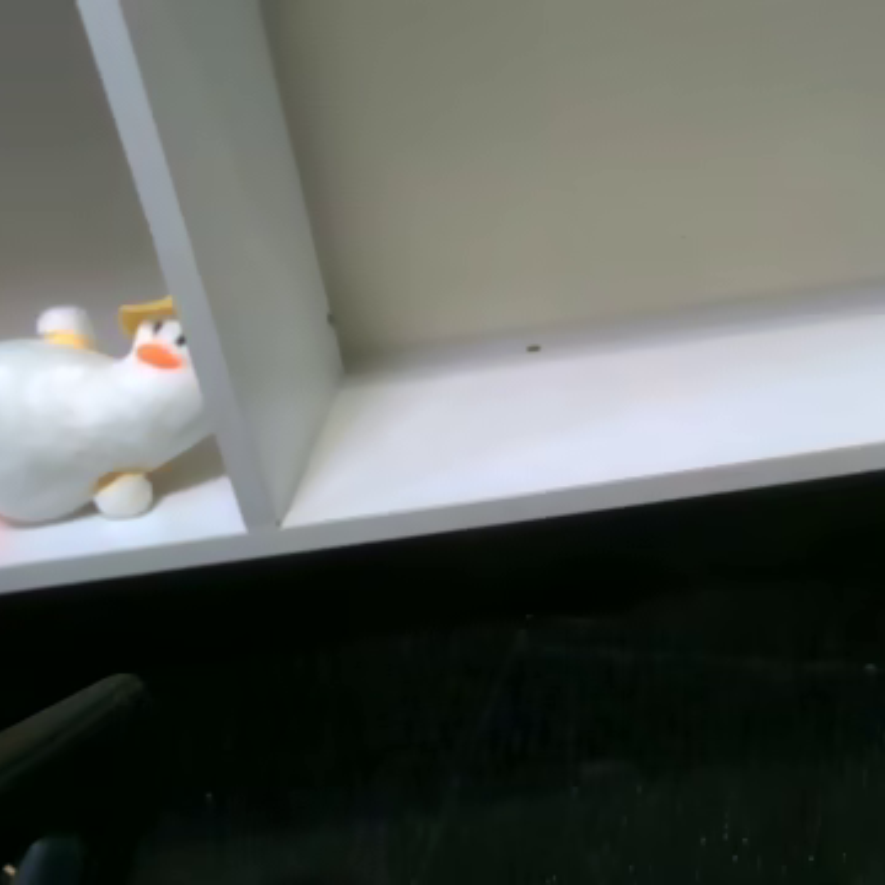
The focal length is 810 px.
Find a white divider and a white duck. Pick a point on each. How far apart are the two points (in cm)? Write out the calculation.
White divider: pixel (178, 47), depth: about 28.0 cm
White duck: pixel (62, 419), depth: about 31.4 cm
Gap in the image plane: about 14.2 cm
Depth gap = 31.4 - 28.0 = 3.4 cm
Total distance = sqrt(gap in the image plane^2 + depth gap^2) = sqrt(14.2^2 + 3.4^2) = 14.6 cm
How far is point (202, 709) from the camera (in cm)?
36.3
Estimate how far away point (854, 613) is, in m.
0.358
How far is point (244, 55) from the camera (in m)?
0.357
